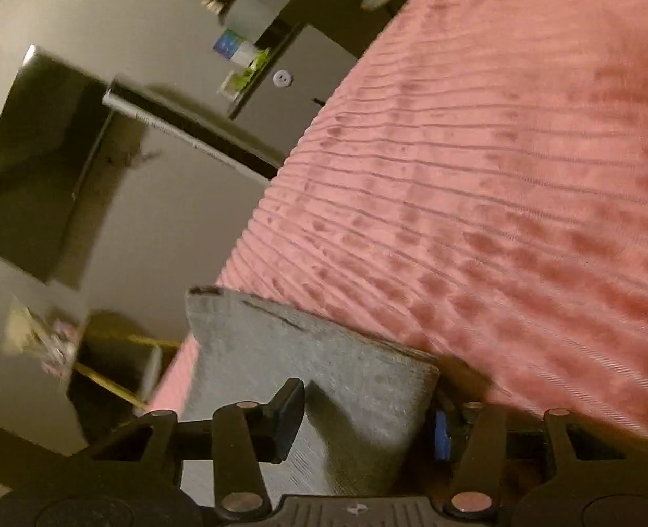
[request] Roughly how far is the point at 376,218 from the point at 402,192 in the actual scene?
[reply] 0.9 in.
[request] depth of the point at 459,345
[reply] 5.5 in.
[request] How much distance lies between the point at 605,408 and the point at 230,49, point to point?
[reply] 65.2 in.
